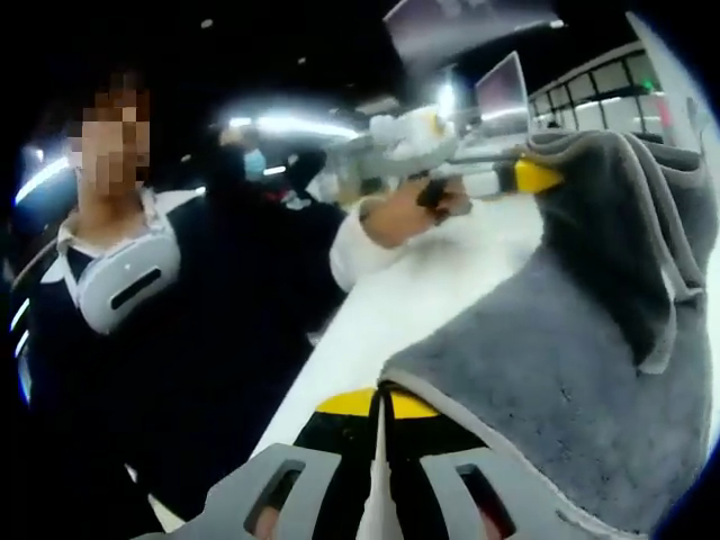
Query: Is the point at (378, 267) further away from the camera than the point at (555, 173)?
Result: Yes
Query: From where this photo was taken, how far away is the point at (403, 338)? Roughly is fine.
Result: 176 millimeters
Query: Tell me the distance between the camera and the point at (495, 101). Roughly is fine.
Result: 482 millimeters
Query: distance camera the point at (356, 375)
Roughly is fine.
Result: 156 millimeters
Query: Of the point at (453, 168) and the point at (365, 236), which one is farther from the camera?
Result: The point at (365, 236)
